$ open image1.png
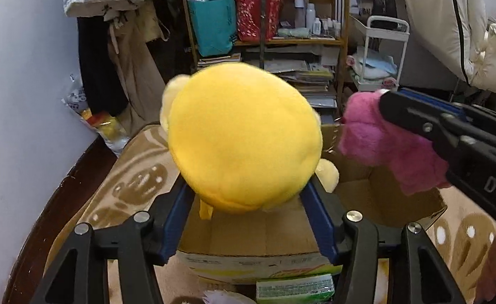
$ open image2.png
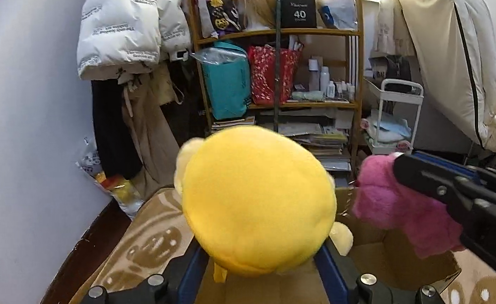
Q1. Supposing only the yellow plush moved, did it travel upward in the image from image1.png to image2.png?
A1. No.

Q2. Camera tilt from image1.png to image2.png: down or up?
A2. Up.

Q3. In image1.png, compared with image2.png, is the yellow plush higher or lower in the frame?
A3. Higher.

